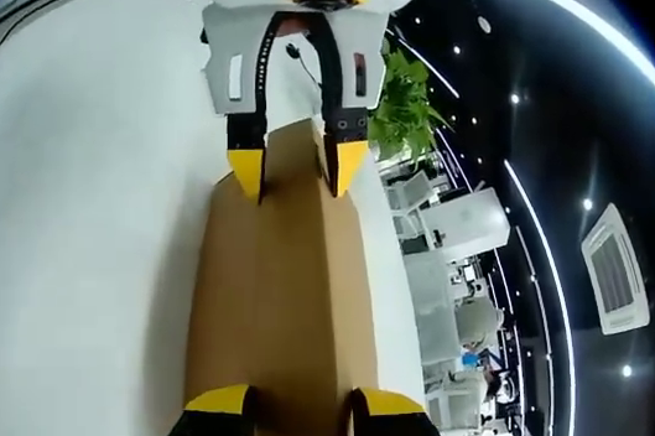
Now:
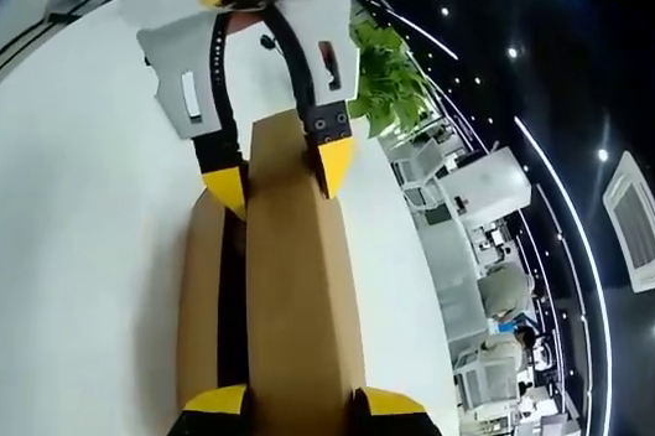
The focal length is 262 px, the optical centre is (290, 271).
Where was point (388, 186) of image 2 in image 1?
[380, 208]
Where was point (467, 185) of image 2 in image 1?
[447, 220]
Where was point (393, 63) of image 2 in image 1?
[413, 95]
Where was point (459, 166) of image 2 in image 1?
[442, 201]
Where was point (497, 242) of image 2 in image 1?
[468, 277]
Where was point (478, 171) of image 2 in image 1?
[459, 208]
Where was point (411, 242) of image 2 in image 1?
[396, 265]
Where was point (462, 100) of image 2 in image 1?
[454, 138]
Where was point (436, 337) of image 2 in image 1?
[412, 359]
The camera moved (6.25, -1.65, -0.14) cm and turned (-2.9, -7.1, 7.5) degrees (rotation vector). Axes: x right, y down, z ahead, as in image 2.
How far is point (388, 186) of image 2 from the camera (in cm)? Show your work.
Match in image 1: (380, 208)
Lens distortion: too large to triangulate
Estimated depth ≈ 84.7 cm
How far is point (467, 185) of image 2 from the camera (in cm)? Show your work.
Match in image 1: (447, 220)
Lens distortion: too large to triangulate
Estimated depth ≈ 365.5 cm
